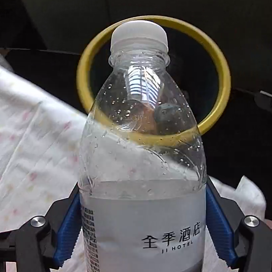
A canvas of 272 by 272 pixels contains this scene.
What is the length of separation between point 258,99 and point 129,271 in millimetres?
183

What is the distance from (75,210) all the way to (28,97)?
18.7cm

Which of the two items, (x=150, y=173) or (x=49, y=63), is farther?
(x=49, y=63)

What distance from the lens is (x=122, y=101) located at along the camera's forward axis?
0.326 ft

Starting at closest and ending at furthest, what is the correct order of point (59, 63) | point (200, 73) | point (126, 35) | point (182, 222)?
point (182, 222), point (126, 35), point (200, 73), point (59, 63)

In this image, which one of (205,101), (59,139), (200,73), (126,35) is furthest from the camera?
(200,73)

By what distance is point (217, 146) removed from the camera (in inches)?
35.39

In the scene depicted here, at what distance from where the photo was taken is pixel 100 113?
0.334 ft

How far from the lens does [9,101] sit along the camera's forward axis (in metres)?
0.228

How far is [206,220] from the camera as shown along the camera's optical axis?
9.8 centimetres

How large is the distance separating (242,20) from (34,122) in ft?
2.212

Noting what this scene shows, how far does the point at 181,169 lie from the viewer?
84 mm

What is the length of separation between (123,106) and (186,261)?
7.8cm

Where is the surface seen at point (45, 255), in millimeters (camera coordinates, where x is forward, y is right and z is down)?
(64, -35, 46)

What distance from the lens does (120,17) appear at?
686 millimetres

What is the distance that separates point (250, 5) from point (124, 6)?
42.5 cm

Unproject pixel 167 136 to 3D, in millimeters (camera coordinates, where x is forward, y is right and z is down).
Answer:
(88, 14, 0)

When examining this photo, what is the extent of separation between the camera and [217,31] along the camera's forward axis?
62.9cm

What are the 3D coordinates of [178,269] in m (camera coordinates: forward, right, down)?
(0.075, 0.018, 0.059)

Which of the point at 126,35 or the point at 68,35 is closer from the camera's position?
the point at 126,35

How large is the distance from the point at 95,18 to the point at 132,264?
842 millimetres

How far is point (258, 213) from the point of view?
0.627 ft
